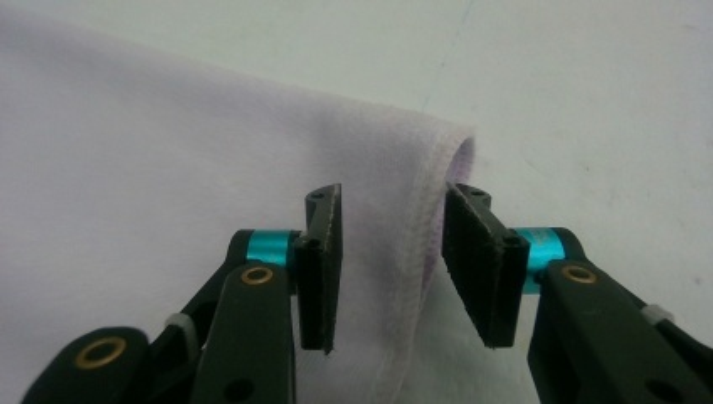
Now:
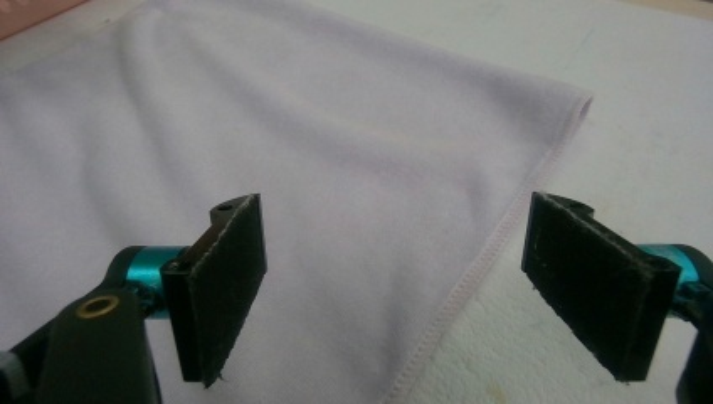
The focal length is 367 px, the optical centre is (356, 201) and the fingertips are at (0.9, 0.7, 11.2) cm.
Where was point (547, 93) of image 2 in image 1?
[411, 120]
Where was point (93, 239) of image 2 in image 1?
out of view
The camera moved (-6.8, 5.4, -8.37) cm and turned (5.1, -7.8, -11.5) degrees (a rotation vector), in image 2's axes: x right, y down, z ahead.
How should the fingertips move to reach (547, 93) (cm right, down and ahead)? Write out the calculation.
Match in image 1: (411, 120)
Lens distortion: small
With the camera's turn undone = (411, 120) rotated by (-5.1, 7.8, 11.5) degrees = (474, 169)
Parallax in y = 169 - 93 = 76 px
Pixels from centre = 169 - 201 = -32 px
Depth = (focal length * move down - pixels from centre * move ahead) / parallax = (367 * 5.4 - (-32) * (-8.37)) / 76 = (1981.8 - 267.84) / 76 = 1713.96 / 76 = 22.6 cm
Right of the camera = (x - centre x) * depth / focal length = (547 - 356) * 22.6 / 367 = 11.8 cm
Down from the camera = (y - centre y) * depth / focal length = (93 - 201) * 22.6 / 367 = -6.7 cm
From the fingertips = (right, down, depth) - fingertips = (11.8, -6.7, 22.6) - (0.9, 0.7, 11.2) = (10.9, -7.4, 11.4) cm
If I closed now, would that point be between the fingertips? no
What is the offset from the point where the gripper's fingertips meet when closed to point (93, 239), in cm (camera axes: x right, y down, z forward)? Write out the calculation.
Match in image 1: out of view, so can't triangulate
Estimated depth ~ 18.7 cm
Right of the camera = (x - centre x) * depth / focal length = (93 - 356) * 18.7 / 367 = -13.4 cm
Down from the camera = (y - centre y) * depth / focal length = (239 - 201) * 18.7 / 367 = 1.9 cm
From the fingertips = (right, down, depth) - fingertips = (-13.4, 1.9, 18.7) - (0.9, 0.7, 11.2) = (-14.3, 1.2, 7.5) cm
If I closed now, would that point be between the fingertips? no
